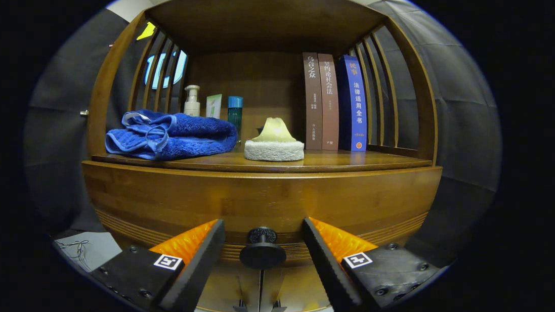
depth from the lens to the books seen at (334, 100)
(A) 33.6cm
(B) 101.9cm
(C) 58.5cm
(A)
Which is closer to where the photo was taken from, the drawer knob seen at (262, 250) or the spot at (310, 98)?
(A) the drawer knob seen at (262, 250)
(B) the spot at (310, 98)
(A)
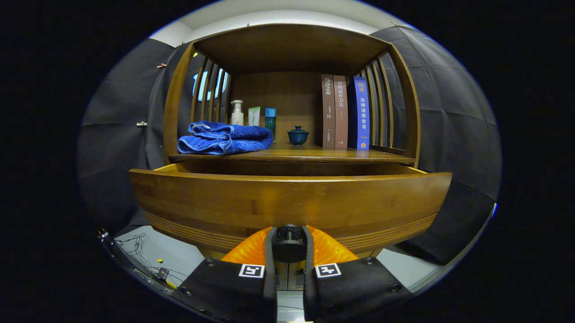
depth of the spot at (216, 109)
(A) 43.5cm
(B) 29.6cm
(A)
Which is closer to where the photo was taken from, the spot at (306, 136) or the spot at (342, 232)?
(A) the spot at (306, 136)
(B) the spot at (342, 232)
(B)
